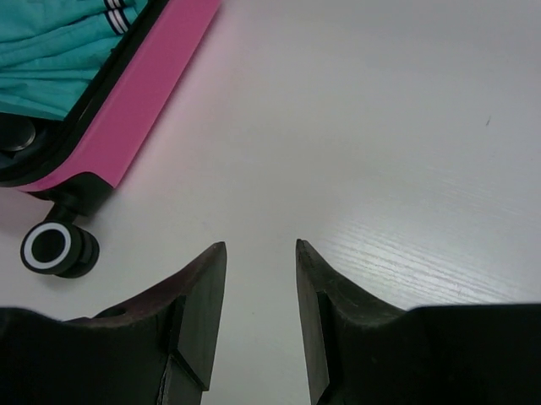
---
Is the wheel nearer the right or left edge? left
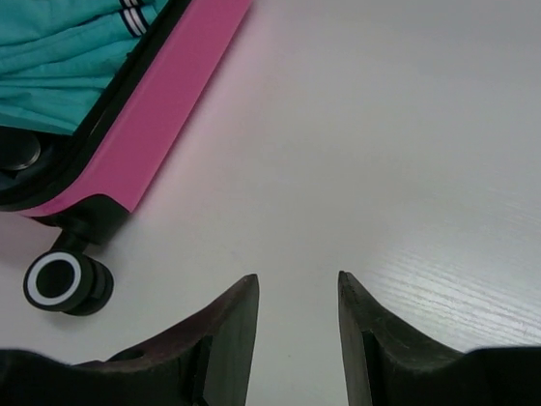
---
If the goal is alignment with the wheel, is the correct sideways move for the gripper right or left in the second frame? left
